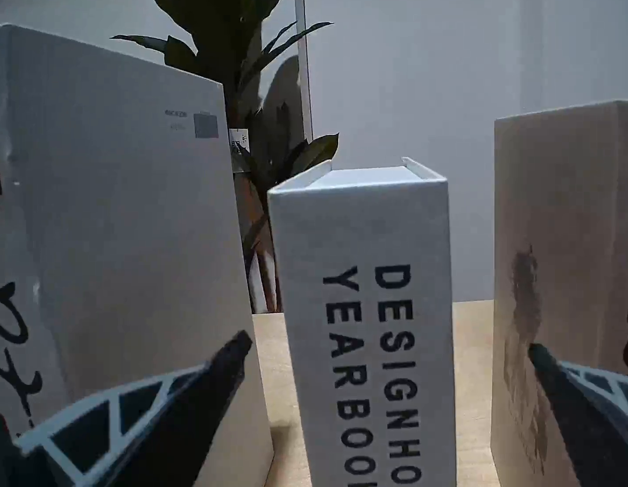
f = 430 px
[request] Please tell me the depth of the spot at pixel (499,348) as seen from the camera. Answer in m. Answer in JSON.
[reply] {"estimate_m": 0.257}
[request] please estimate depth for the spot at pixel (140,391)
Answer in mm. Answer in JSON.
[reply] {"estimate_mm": 87}
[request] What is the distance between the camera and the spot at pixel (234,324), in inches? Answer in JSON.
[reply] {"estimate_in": 10.5}
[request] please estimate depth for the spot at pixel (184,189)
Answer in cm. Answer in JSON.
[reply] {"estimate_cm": 21.2}
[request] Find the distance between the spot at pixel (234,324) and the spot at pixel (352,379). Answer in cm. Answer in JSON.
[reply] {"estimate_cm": 15.9}
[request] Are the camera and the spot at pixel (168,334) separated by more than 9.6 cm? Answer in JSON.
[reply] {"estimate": true}
